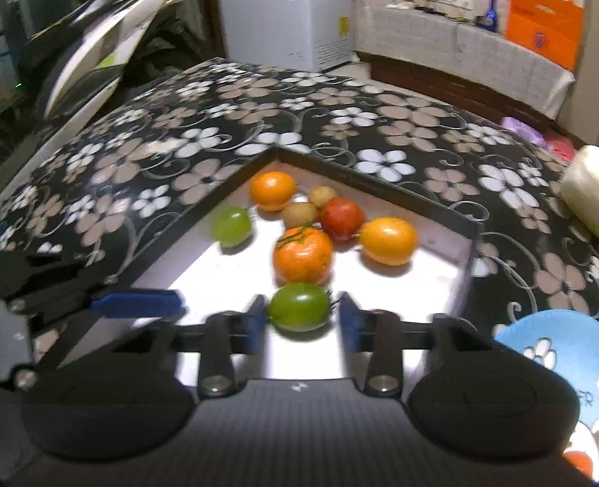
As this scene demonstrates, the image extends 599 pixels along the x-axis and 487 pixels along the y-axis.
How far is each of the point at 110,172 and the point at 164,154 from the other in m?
0.079

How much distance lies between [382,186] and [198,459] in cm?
18.6

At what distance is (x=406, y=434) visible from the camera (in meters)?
0.040

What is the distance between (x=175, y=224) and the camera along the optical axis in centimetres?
17.6

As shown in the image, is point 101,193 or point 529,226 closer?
point 529,226

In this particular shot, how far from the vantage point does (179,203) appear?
0.821 ft

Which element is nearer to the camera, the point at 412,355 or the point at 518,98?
the point at 412,355

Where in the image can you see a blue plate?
(558,349)

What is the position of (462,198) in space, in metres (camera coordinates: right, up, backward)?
(0.153, 0.041, -0.234)

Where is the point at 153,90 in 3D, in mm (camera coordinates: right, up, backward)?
(-307, 317, -479)

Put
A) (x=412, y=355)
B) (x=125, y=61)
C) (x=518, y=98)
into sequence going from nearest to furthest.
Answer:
1. (x=412, y=355)
2. (x=125, y=61)
3. (x=518, y=98)

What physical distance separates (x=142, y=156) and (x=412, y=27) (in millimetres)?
1575

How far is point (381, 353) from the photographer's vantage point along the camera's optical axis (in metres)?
0.072

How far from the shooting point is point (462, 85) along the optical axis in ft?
3.950

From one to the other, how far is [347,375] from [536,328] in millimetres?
122

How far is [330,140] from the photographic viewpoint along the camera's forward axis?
301 mm

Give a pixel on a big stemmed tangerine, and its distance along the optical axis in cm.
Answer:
(303,255), 16.4 cm

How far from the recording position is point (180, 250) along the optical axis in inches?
7.36

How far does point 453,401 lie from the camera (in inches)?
1.78

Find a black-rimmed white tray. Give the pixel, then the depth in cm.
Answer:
(474, 241), 15.9 cm
